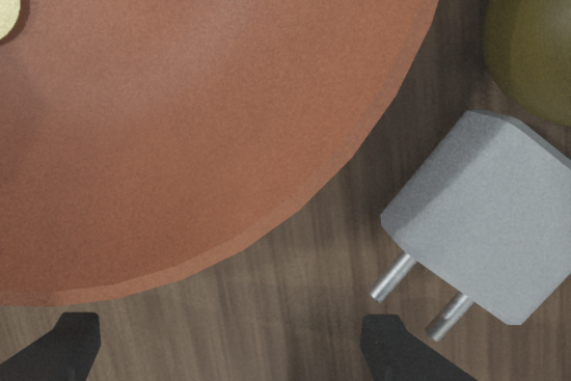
side-to-side offset of the charger from fingertips
Measure in inches. Roughly is fine.

2 right

Would you say point column 166, row 41 is left or right of the gripper?

left

